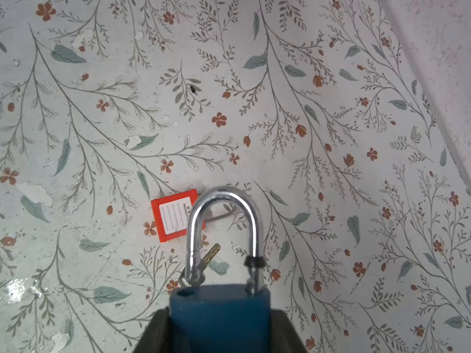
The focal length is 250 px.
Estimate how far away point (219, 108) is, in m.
0.286
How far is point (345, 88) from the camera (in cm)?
33.8
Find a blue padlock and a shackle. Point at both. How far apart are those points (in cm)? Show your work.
Blue padlock: at (219, 316), depth ≈ 8.3 cm
Shackle: at (253, 260), depth ≈ 9.2 cm
Gap across the image ≈ 2.0 cm
Depth gap = 9.2 - 8.3 = 0.9 cm
Distance = √(gap across the image² + depth gap²) = √(2.0² + 0.9²) = 2.2 cm
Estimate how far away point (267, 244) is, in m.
0.273
